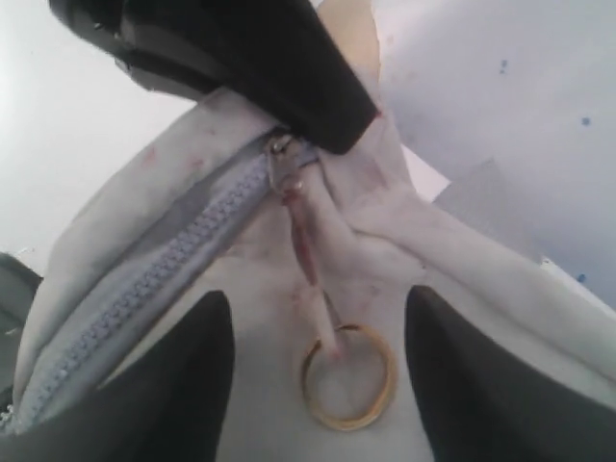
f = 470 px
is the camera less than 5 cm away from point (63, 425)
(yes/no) No
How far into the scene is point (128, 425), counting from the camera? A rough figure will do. 7 cm
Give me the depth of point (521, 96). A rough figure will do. 38 cm
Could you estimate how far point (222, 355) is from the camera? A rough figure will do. 11 cm
